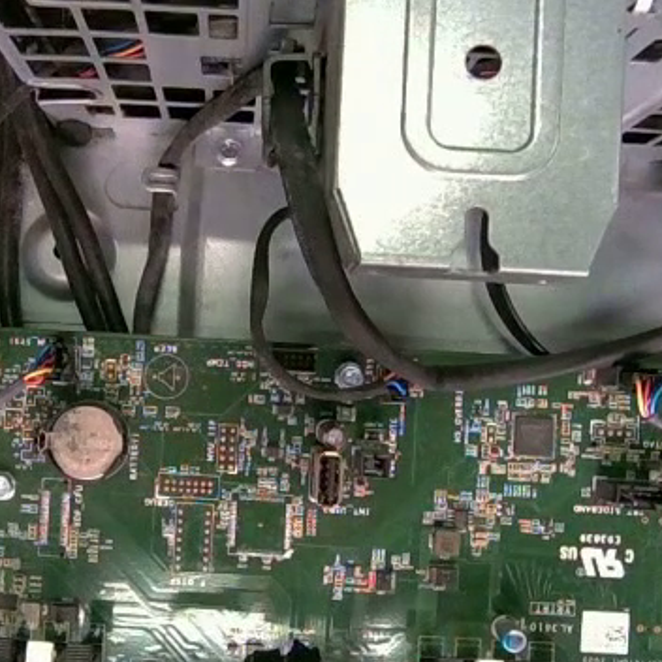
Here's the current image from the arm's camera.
Prompt: Would a line sliding down from the top of the photo reach the coin battery located at (x=85, y=441) before the metal drive cage?
Response: No.

Prompt: First claim: the metal drive cage is nearer the camera than the coin battery located at (x=85, y=441). Second claim: the coin battery located at (x=85, y=441) is nearer the camera than the metal drive cage. Which is false, the second claim or the first claim?
Response: The second claim.

Prompt: Suppose a fan blew on the metal drive cage from the side that faces away from the centre of the picture. Which way would it get pushed, left or right?
Response: Left.

Prompt: If the photo were flipped upside down, which of the metal drive cage or the coin battery located at (x=85, y=441) would end up nearer the bottom edge?
Response: The metal drive cage.

Prompt: For a person facing the camera, which one is on their left, the coin battery located at (x=85, y=441) or the metal drive cage?
Response: The metal drive cage.

